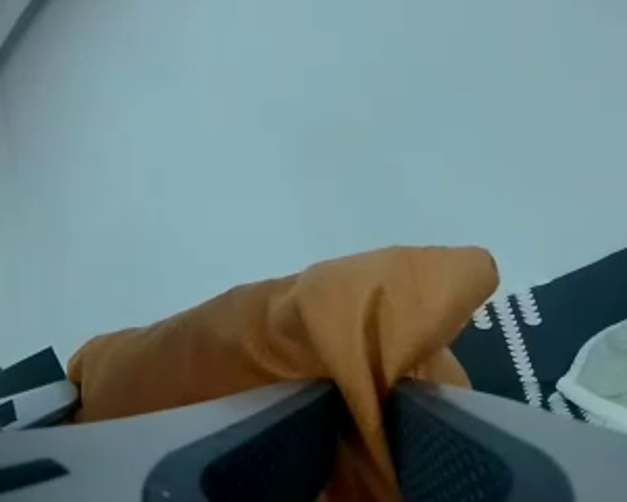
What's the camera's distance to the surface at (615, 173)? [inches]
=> 24.1 in.
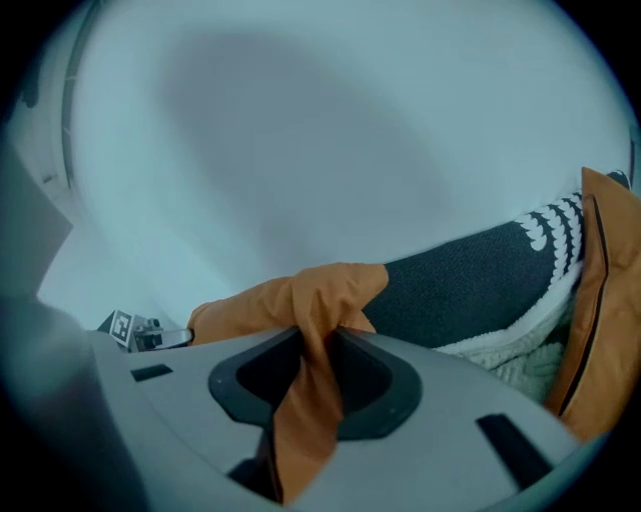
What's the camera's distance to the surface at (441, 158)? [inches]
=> 6.1 in.
